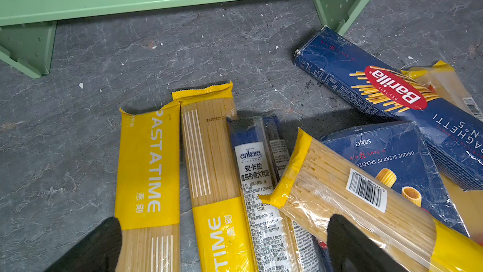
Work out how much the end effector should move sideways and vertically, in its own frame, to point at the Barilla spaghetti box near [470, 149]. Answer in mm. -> Right: 289 mm and down: 60 mm.
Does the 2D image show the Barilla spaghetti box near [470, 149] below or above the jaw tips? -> Above.
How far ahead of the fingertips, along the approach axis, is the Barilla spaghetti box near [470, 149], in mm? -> Roughly 139 mm.
